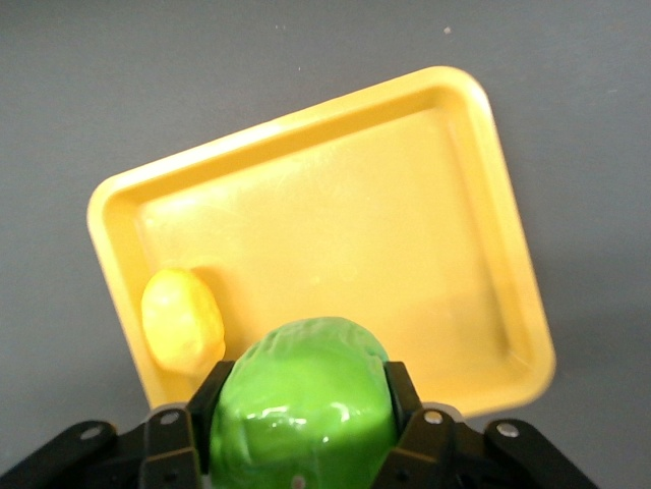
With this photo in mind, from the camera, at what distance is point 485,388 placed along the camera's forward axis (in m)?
0.31

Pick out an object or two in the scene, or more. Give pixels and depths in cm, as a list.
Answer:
- green apple (303, 402): 11.1 cm

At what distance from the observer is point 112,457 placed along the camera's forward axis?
0.10m

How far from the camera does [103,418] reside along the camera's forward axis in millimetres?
365

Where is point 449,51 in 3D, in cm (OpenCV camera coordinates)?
(9.4, -15.1, 30.4)

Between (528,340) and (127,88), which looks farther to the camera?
(127,88)

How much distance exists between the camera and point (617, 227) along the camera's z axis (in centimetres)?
30.7

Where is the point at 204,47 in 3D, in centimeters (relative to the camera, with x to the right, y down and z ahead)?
(-10.1, -16.3, 32.1)

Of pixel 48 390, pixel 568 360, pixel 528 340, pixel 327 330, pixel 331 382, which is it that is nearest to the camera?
pixel 331 382

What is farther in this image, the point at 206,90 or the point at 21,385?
the point at 21,385

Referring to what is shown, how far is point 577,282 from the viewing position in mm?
314

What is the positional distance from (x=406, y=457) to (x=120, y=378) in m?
0.35

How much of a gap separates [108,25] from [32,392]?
339mm

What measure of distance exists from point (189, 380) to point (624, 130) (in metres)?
0.40

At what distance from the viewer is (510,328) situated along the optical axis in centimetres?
31.5

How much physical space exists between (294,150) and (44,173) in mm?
225

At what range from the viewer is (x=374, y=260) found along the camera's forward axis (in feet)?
1.06

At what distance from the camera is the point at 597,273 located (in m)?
0.31
